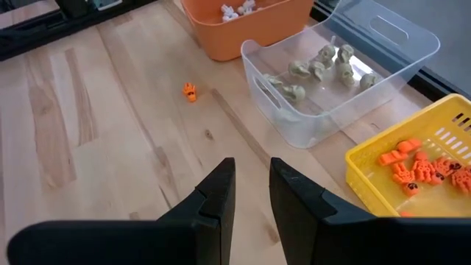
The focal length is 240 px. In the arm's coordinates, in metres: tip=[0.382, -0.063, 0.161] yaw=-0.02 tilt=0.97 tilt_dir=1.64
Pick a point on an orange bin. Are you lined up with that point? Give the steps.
Orange bin: pixel (275, 22)
Going straight down, the gripper lands at: (265, 242)
Error right in the image ~ 0.036 m
Error up in the image ~ 0.291 m
Image right, in the arm's axes = (cos(yaw), sin(yaw)) = (cos(-0.02), sin(-0.02)) = (1.000, -0.020)
Image up, in the arm's axes = (-sin(yaw), cos(yaw)) = (0.020, 1.000)
Move = error right * image right + error up * image up = 0.036 * (1.000, -0.020) + 0.291 * (0.020, 1.000) = (0.042, 0.290) m
Goal = tip + move = (0.382, -0.063) + (0.042, 0.290) = (0.424, 0.227) m
Length of the move = sqrt(0.042**2 + 0.290**2) = 0.293 m
Lined up (within 0.02 m)? 0.293 >= 0.02, so no
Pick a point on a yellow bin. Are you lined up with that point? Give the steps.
Yellow bin: pixel (438, 125)
Going straight down, the gripper lands at: (265, 242)
Error right in the image ~ 0.206 m
Error up in the image ~ 0.115 m
Image right, in the arm's axes = (cos(yaw), sin(yaw)) = (cos(-0.02), sin(-0.02)) = (1.000, -0.020)
Image up, in the arm's axes = (-sin(yaw), cos(yaw)) = (0.020, 1.000)
Move = error right * image right + error up * image up = 0.206 * (1.000, -0.020) + 0.115 * (0.020, 1.000) = (0.208, 0.111) m
Goal = tip + move = (0.382, -0.063) + (0.208, 0.111) = (0.590, 0.048) m
Length of the move = sqrt(0.208**2 + 0.111**2) = 0.236 m
Lined up (within 0.02 m)? 0.236 >= 0.02, so no
